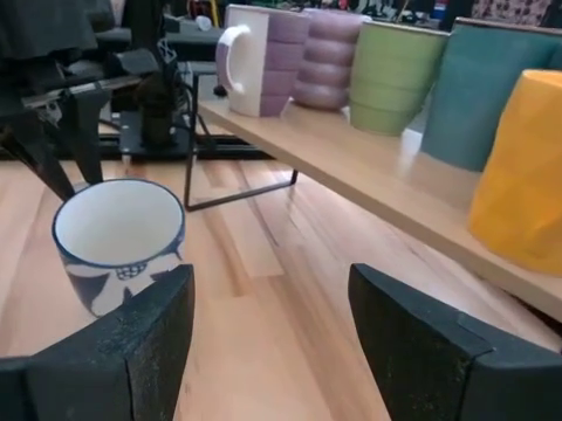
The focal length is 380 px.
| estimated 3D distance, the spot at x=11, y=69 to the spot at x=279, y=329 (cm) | 29.3 |
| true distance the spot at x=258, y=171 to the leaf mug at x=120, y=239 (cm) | 39.2 |
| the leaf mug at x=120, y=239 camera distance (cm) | 27.2 |
